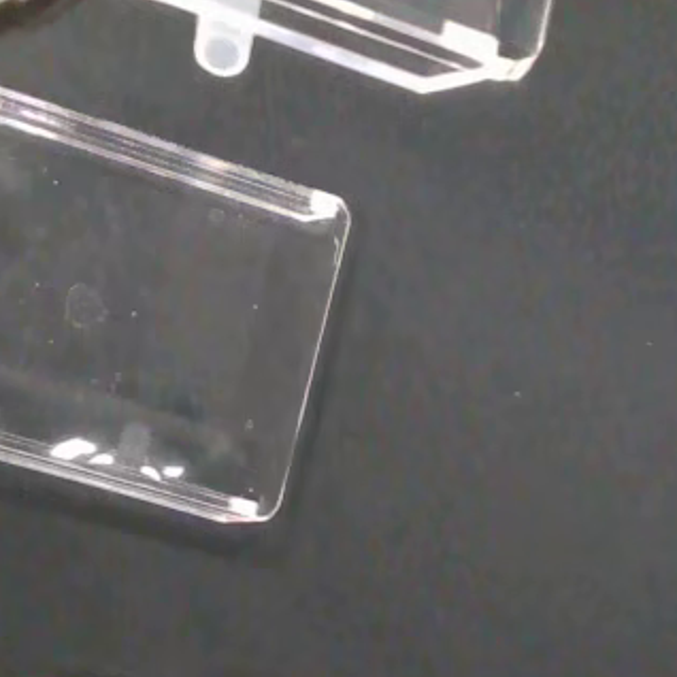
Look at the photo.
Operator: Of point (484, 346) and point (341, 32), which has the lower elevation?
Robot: Point (484, 346).
